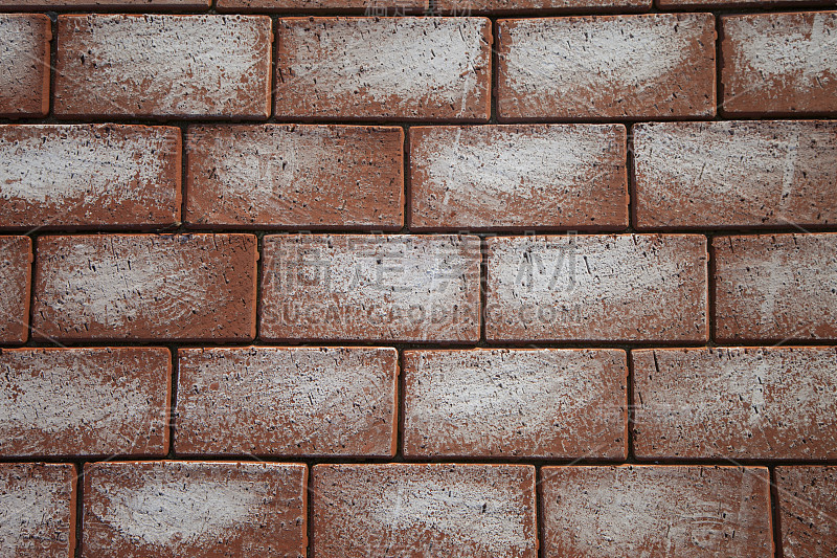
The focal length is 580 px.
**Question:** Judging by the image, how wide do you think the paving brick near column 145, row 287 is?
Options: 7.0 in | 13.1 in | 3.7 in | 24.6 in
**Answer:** 3.7 in

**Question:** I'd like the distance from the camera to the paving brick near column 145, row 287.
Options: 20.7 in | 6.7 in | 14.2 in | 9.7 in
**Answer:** 20.7 in

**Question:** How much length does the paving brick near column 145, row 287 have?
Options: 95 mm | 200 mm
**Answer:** 200 mm

